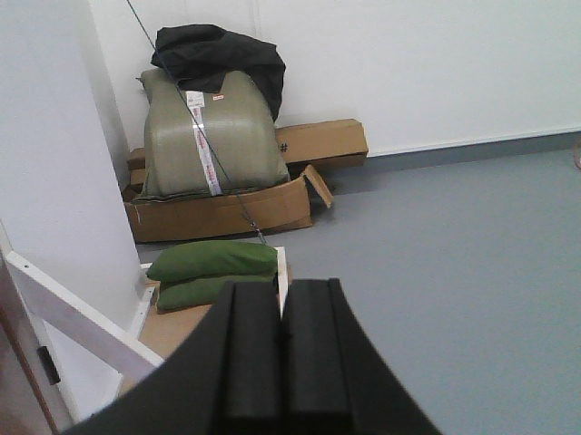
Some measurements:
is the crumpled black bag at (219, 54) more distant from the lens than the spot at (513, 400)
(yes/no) Yes.
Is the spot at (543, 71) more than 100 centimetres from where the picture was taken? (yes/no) Yes.
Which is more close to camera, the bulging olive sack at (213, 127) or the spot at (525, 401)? The spot at (525, 401).
